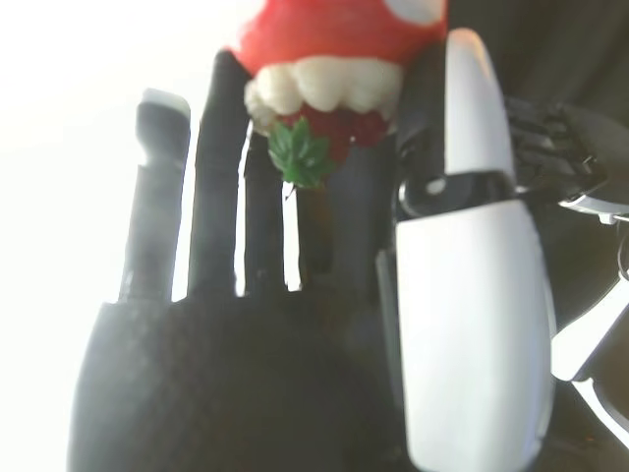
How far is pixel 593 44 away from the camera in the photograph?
513mm

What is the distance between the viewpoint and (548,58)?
0.57m

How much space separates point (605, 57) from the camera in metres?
0.51

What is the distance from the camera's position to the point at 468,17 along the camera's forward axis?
62.9cm

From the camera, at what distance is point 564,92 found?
566 millimetres

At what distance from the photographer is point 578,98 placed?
550 millimetres
